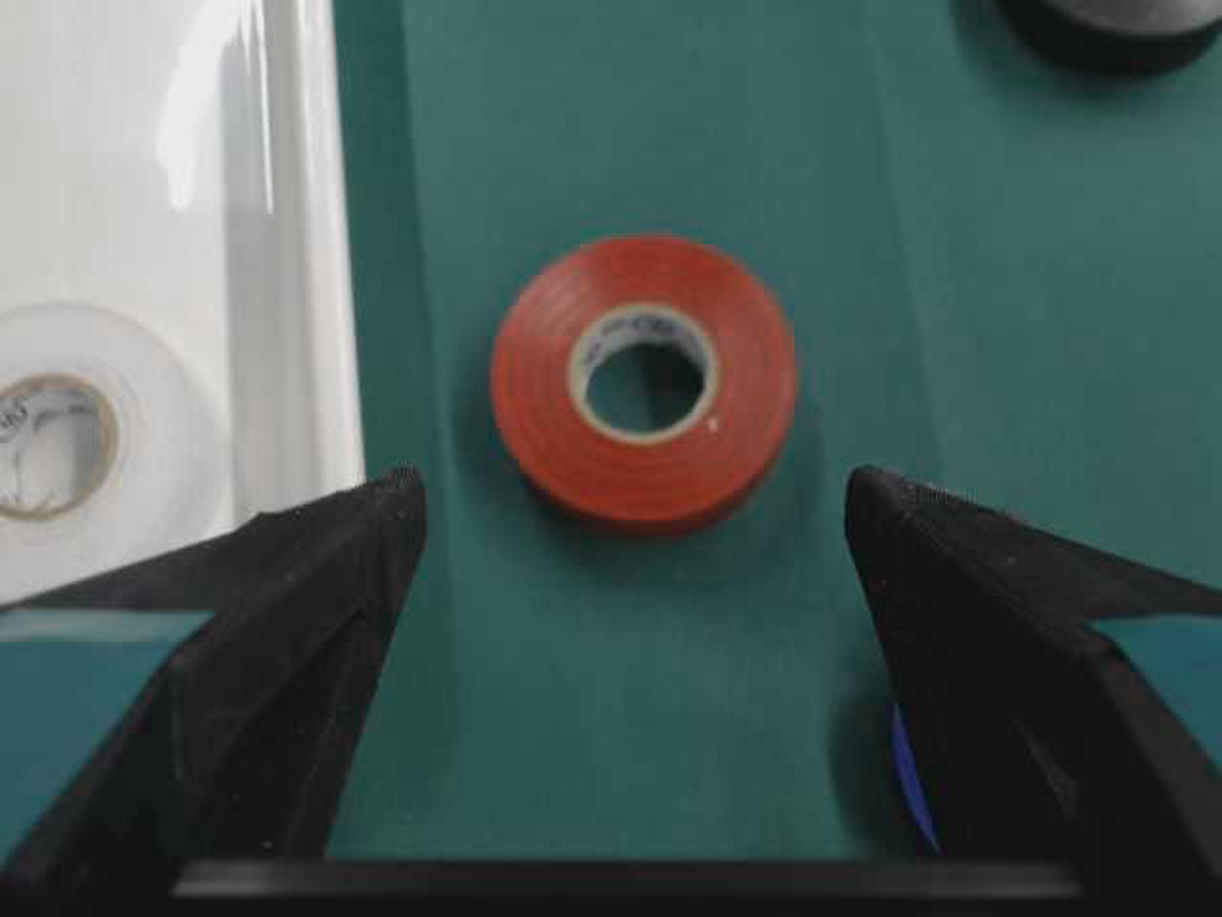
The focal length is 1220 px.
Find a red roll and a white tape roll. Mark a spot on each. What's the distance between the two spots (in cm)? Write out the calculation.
Red roll: pixel (669, 291), depth ~ 30.0 cm
White tape roll: pixel (111, 463), depth ~ 29.1 cm
Offset across the image ~ 14.1 cm
Depth offset = 30.0 - 29.1 = 0.9 cm
Total distance = sqrt(offset across the image**2 + depth offset**2) = sqrt(14.1**2 + 0.9**2) = 14.1 cm
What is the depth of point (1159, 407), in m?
0.303
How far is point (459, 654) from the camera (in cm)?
29.2
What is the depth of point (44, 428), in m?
0.315
